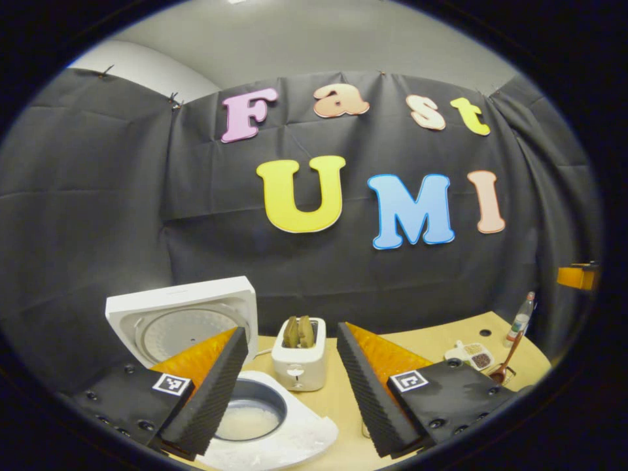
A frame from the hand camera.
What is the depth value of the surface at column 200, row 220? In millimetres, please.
I'd estimate 794 millimetres.
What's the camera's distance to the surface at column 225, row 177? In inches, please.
31.4 inches or so.
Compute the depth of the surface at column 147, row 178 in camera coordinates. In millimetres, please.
The camera is 700 millimetres from the surface at column 147, row 178.
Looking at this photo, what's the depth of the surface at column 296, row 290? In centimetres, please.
It's about 78.5 centimetres away.
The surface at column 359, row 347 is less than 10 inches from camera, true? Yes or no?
yes
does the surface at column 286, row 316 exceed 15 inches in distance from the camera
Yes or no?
yes
